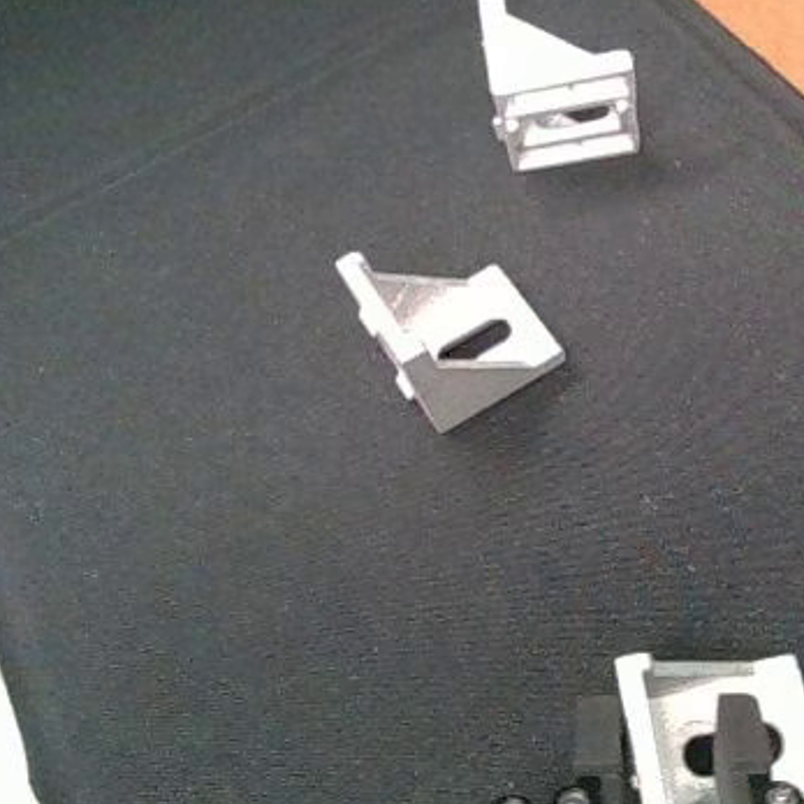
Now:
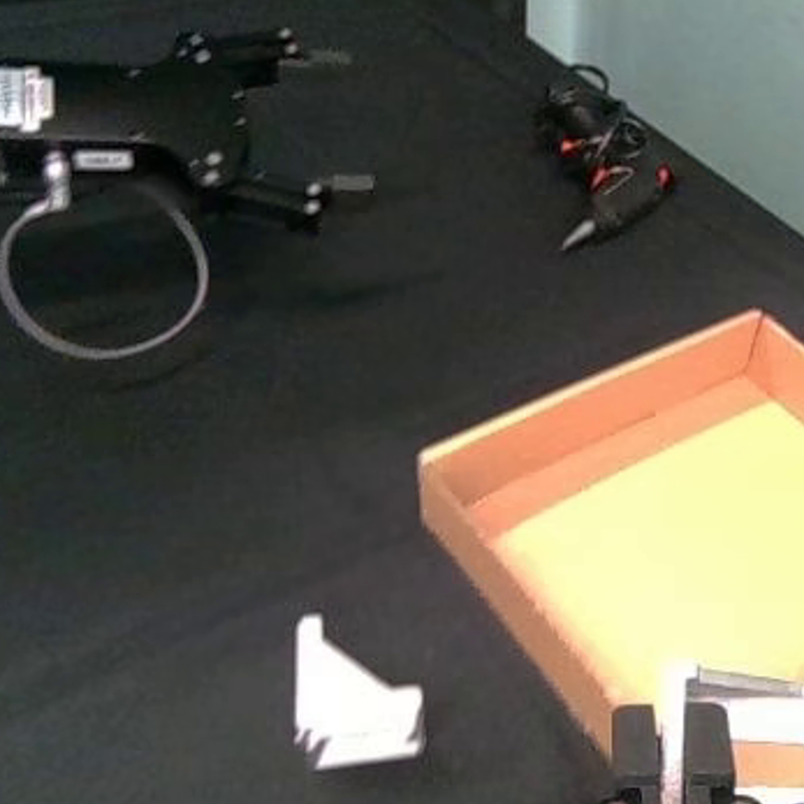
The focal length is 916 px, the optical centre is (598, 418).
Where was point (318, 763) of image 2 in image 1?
[521, 162]
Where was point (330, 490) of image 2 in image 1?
out of view
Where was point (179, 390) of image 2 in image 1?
out of view
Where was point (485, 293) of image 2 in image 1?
out of view
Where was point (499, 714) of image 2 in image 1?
[723, 110]
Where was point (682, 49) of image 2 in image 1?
out of view
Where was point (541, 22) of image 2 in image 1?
out of view
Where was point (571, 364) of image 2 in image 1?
out of view
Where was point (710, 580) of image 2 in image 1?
out of view
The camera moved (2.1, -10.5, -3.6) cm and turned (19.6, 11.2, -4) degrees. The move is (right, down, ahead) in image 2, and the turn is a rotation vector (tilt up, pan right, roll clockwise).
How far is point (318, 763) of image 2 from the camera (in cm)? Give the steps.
In image 1: (521, 162)
Lens distortion: small
Corrected for the turn = (521, 162) rotated by (-19.6, -11.2, 4) degrees = (347, 468)
Parallax in y = 468 − 763 = -295 px
Pixels from centre = 468 − 418 = 50 px
Depth = (focal length × move down − pixels from centre × move ahead) / parallax = (916 × (-10.5) − 50 × (-3.6)) / (-295) = (-9618 − (-180)) / (-295) = -9438 / (-295) = 32.0 cm
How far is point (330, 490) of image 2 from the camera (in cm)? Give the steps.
In image 1: out of view, so can't triangulate
Estimated depth ≈ 40.6 cm
